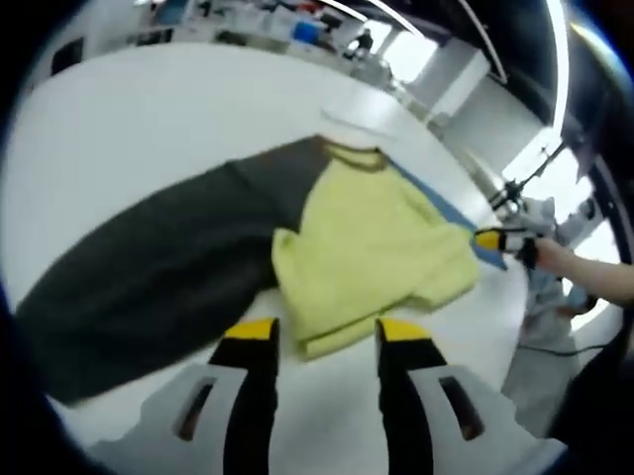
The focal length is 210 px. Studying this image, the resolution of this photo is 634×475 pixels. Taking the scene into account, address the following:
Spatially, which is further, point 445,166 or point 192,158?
point 445,166

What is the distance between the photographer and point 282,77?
0.417 metres

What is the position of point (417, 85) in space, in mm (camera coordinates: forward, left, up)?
(3451, -2020, 3226)

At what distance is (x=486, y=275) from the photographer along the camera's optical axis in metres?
0.325

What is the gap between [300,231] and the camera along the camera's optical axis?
7.02 inches

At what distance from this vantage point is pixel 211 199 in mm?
154

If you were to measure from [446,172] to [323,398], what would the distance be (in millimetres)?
649

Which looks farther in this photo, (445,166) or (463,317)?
(445,166)

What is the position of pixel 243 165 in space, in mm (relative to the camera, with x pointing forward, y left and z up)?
(191, 81, 67)

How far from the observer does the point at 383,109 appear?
651 mm

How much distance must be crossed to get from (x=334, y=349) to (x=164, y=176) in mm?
202

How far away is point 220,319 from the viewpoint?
0.112m

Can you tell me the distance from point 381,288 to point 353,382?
0.279ft

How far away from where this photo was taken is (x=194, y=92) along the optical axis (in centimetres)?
23.3

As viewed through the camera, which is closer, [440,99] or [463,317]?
[463,317]

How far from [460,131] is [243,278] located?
5.116 meters

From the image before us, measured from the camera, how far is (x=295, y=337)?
0.127 meters
